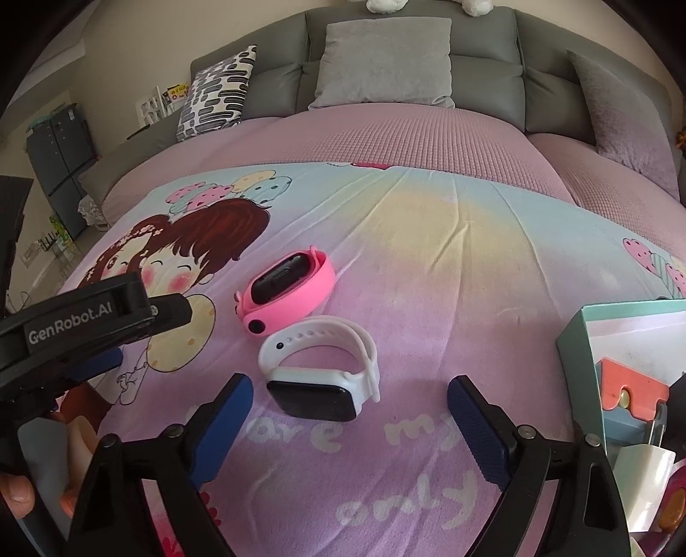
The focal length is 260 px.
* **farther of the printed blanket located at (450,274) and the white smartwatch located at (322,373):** printed blanket
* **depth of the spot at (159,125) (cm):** 87.6
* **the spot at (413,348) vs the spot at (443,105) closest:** spot at (413,348)
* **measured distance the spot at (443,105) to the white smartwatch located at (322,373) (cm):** 71.5
